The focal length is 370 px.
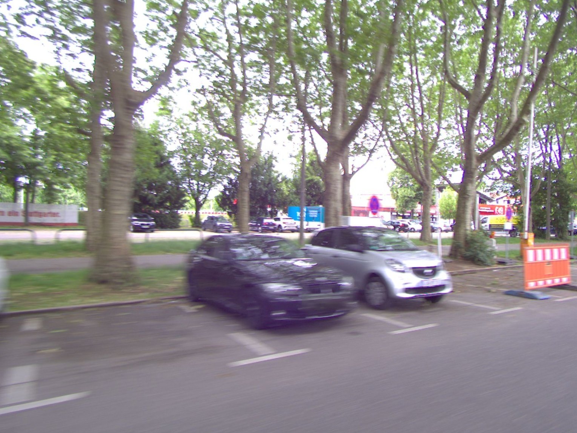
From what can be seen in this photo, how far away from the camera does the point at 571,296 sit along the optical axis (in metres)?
8.34

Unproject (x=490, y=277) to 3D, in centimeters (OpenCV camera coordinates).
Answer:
(603, 174, 1132)

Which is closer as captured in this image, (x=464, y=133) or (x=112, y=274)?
(x=112, y=274)

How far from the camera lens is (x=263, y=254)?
7740 millimetres

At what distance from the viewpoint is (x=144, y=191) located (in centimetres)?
3304

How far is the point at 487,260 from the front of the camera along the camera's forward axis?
51.6ft

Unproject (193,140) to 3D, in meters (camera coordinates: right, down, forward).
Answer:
(-9.47, -7.25, 36.43)

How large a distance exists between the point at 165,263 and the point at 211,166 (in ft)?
88.4

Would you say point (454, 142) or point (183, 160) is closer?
point (454, 142)

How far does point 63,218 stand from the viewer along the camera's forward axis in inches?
1335

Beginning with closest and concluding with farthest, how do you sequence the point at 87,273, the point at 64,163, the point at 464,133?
the point at 87,273 < the point at 464,133 < the point at 64,163

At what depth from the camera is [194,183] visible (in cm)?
3755

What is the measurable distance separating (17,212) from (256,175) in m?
22.4

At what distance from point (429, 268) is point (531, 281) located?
345cm

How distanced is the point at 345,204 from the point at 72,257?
47.9 feet

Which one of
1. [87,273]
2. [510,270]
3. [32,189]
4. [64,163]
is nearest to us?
[87,273]

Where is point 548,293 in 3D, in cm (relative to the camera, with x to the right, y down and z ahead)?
(581, 166, 853)

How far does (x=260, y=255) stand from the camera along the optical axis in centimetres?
771

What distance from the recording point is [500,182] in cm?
4027

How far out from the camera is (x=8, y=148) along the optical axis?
28.3 metres

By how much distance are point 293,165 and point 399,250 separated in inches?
1567

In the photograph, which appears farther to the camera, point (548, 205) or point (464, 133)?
point (548, 205)

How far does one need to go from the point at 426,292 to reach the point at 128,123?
299 inches
